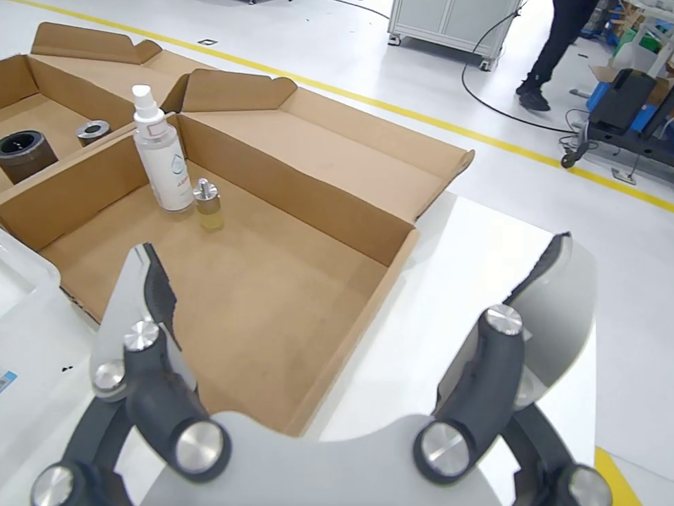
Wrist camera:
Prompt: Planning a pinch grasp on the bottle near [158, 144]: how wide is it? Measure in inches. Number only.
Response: 1.6

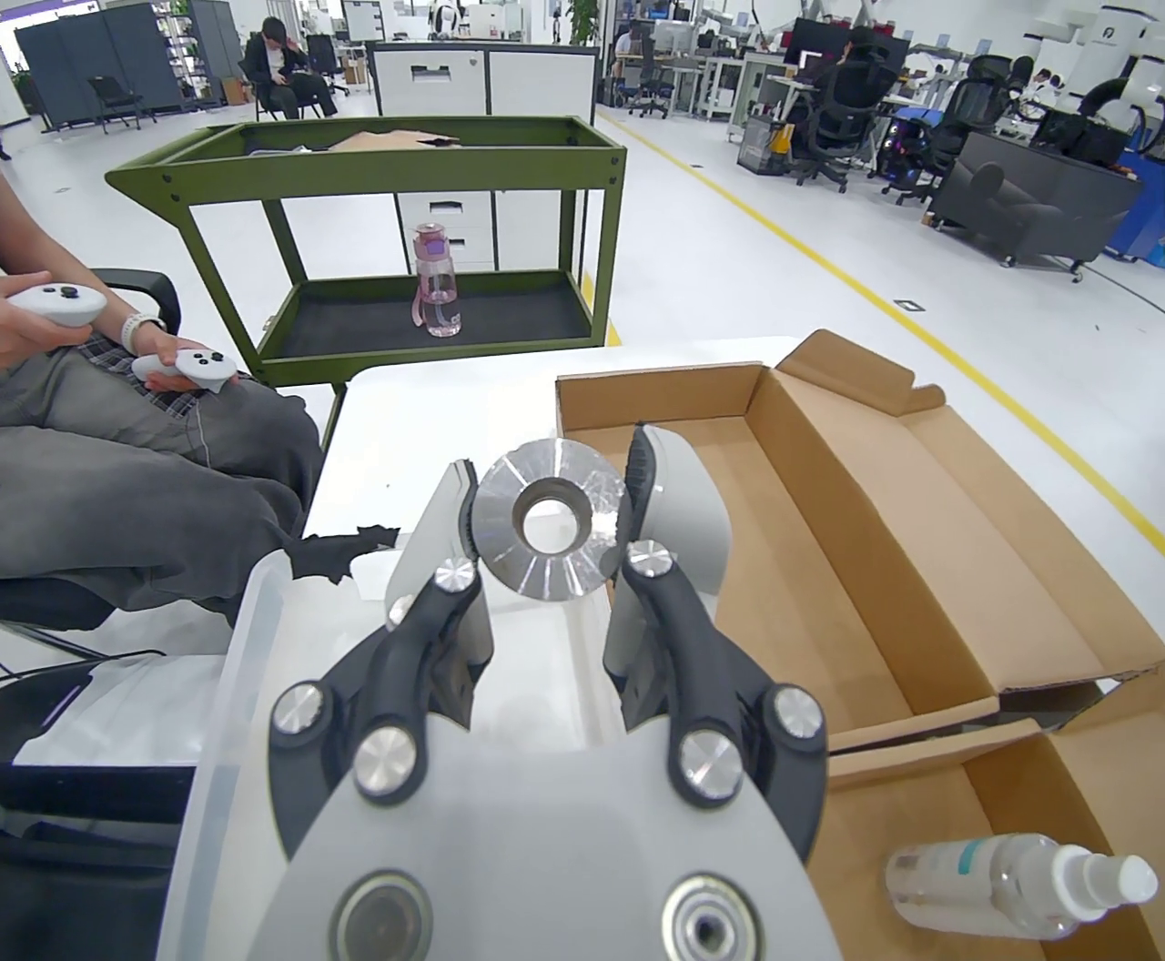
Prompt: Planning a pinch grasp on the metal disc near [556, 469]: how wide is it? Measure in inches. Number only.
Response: 1.5

